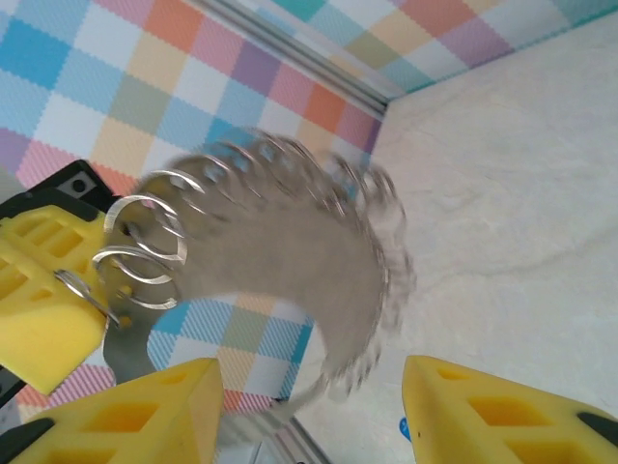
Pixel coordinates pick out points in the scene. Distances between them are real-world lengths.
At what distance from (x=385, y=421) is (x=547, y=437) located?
0.553 metres

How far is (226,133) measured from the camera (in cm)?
77.0

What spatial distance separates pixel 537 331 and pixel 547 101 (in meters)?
0.303

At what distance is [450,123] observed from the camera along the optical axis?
654mm

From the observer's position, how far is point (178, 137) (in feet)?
2.399

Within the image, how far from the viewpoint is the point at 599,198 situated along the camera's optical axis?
402mm

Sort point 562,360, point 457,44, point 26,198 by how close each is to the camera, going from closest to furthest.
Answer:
point 26,198 → point 562,360 → point 457,44

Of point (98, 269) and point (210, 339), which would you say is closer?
point (98, 269)

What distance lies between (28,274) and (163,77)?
702 mm

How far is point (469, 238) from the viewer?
53.3cm

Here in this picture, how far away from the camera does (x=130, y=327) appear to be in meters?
0.108

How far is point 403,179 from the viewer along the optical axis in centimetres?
71.4

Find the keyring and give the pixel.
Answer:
(290, 242)

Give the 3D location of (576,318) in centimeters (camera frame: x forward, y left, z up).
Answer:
(38.0, -27.6, -8.6)

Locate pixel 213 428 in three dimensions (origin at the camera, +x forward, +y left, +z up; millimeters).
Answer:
(88, 21, -46)

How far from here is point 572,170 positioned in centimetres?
43.8

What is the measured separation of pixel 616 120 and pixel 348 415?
0.544m

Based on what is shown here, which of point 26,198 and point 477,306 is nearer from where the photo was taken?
point 26,198
